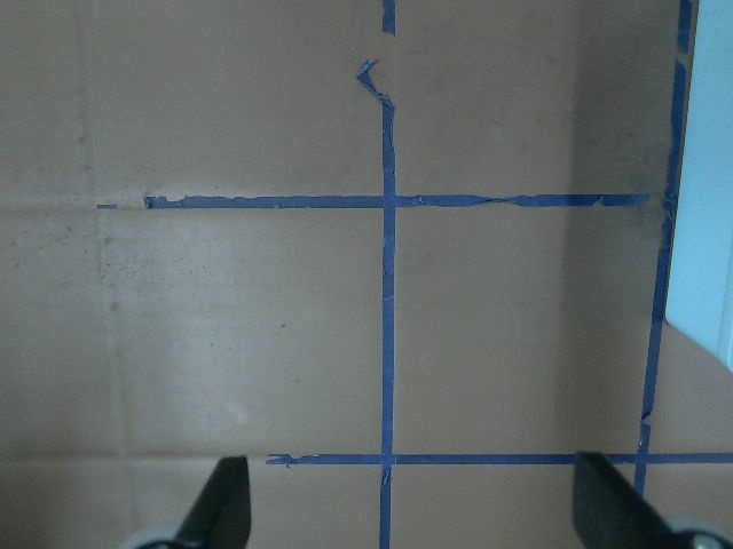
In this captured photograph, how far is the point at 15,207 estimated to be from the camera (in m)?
0.455

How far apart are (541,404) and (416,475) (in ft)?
0.442

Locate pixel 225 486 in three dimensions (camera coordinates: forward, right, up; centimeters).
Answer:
(12.7, -3.6, -5.2)

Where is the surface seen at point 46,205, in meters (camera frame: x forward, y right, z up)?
(0.455, -0.282, 0.057)

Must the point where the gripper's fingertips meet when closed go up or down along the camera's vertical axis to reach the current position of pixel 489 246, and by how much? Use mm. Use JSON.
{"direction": "up", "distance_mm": 81}

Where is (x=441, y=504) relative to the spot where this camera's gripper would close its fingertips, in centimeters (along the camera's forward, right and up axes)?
(34.8, 5.4, -16.5)

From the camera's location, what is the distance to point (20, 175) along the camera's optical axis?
1.476ft

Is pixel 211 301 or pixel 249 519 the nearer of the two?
pixel 249 519

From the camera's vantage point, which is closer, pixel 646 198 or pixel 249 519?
pixel 249 519

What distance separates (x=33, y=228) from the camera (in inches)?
18.06

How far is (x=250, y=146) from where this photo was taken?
444 mm

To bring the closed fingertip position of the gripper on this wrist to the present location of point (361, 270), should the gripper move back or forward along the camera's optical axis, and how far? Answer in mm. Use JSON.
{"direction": "forward", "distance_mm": 304}

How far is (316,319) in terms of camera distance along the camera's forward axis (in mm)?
472

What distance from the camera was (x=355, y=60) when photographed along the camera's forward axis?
429 mm

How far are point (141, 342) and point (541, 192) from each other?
37.7 cm

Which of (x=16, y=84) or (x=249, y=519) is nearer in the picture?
(x=249, y=519)

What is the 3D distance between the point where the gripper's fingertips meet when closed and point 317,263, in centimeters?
31.6

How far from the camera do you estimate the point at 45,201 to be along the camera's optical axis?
0.454m

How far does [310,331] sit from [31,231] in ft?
0.846

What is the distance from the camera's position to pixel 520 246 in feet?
1.501

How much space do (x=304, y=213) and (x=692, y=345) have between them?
1.198 feet

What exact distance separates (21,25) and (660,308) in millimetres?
589

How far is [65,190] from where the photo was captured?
452 mm

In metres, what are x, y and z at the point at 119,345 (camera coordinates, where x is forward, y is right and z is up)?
(0.479, -0.230, -0.068)

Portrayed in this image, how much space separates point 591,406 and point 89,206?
0.480 meters
